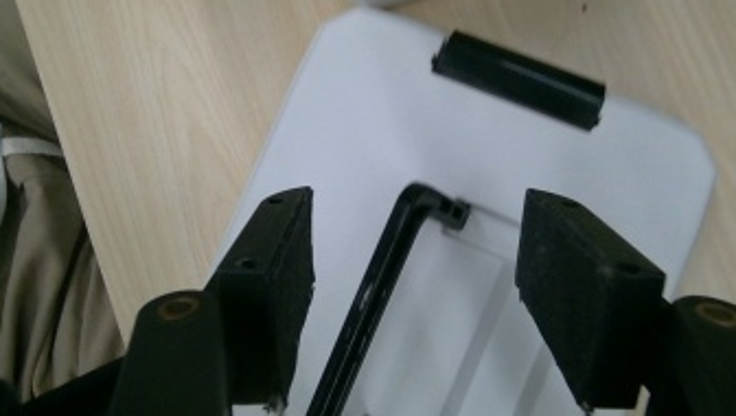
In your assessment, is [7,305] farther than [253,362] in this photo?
Yes

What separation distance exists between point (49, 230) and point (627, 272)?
1.148 feet

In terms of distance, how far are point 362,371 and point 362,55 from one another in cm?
13.0

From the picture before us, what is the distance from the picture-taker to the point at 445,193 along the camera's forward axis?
0.193 meters

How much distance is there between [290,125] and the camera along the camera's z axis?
0.200 m

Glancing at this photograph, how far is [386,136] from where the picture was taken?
7.73 inches

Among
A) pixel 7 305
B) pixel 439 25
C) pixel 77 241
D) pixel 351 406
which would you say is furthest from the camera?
pixel 77 241

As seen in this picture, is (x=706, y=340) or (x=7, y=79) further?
(x=7, y=79)

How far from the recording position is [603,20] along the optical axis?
21.4cm

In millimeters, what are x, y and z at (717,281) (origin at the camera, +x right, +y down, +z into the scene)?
(153, 32, 207)

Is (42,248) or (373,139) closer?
(373,139)

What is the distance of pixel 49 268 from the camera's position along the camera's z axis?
0.315m

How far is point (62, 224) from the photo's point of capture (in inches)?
12.69

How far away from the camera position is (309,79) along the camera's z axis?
201 millimetres

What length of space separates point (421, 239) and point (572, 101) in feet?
0.266

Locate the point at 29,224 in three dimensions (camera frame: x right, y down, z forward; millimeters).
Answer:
(-223, 11, 313)

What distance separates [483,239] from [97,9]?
0.733ft

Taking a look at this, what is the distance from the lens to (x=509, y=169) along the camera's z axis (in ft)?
0.628

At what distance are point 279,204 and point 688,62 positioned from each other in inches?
8.28

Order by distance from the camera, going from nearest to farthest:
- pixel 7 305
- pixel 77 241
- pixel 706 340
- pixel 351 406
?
pixel 706 340 < pixel 351 406 < pixel 7 305 < pixel 77 241

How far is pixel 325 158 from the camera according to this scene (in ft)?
0.649

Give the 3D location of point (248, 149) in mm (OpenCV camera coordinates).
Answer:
(-58, -28, 230)
